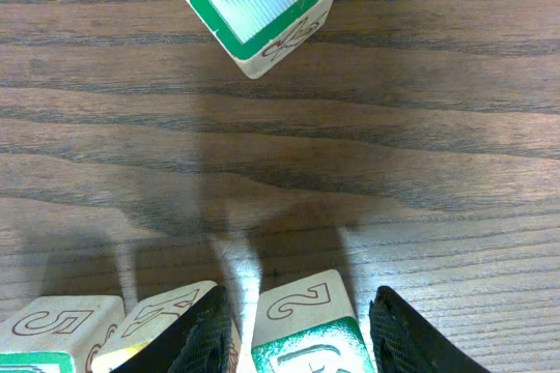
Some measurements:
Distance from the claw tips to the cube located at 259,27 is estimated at 73 mm.
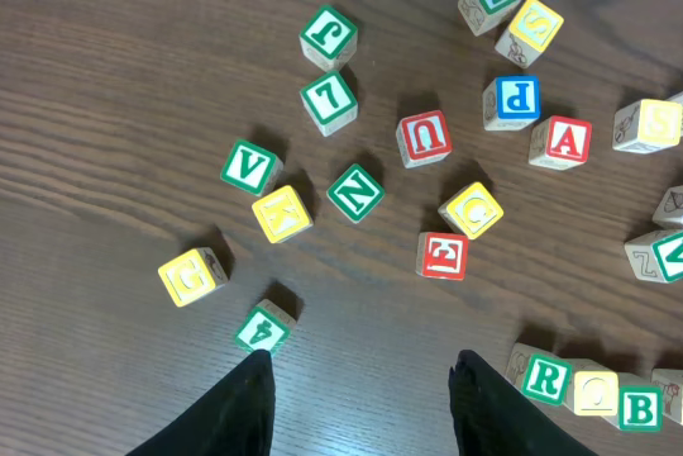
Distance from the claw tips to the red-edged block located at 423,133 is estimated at 214 mm.
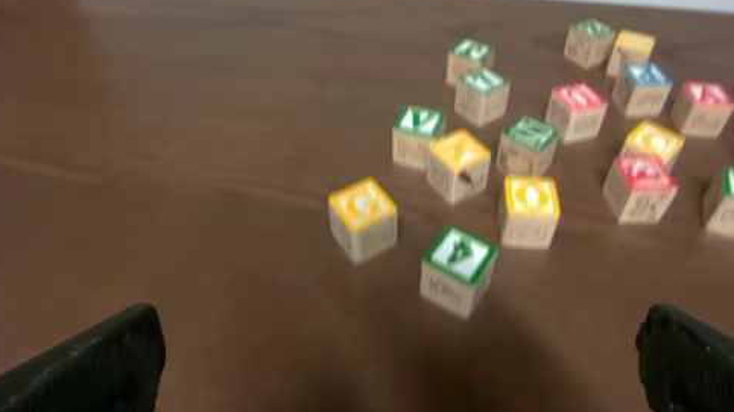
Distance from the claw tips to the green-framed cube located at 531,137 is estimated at 250 mm.
